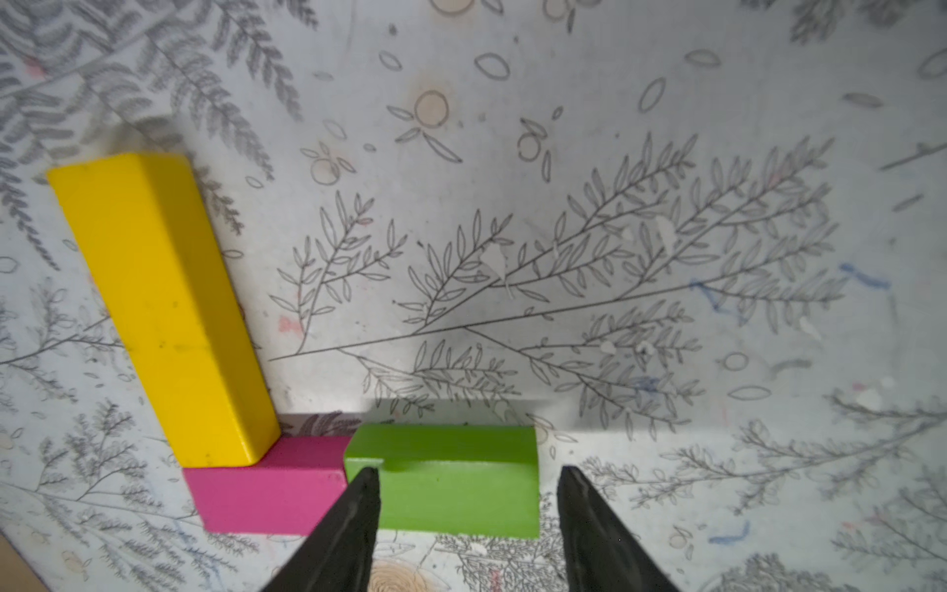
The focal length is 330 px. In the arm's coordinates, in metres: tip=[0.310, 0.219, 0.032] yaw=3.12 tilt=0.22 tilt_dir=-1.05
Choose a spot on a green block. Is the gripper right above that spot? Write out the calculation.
Green block: at (450, 482)
Going straight down, the gripper lands at: (472, 473)
Error right in the picture ≈ -0.007 m
Error up in the picture ≈ -0.003 m
Picture right, in the arm's axes = (cos(yaw), sin(yaw)) = (cos(3.12), sin(3.12)) = (-1.000, 0.022)
Picture up, in the arm's axes = (-sin(yaw), cos(yaw)) = (-0.022, -1.000)
Move = error right × picture right + error up × picture up = -0.007 × (-1.000, 0.022) + (-0.003) × (-0.022, -1.000) = (0.007, 0.003) m
Goal = tip + move = (0.310, 0.219) + (0.007, 0.003) = (0.317, 0.222) m
Distance to move = √(0.007² + 0.003²) = 0.008 m
Lined up (within 0.02 m)? 0.008 < 0.02, so yes
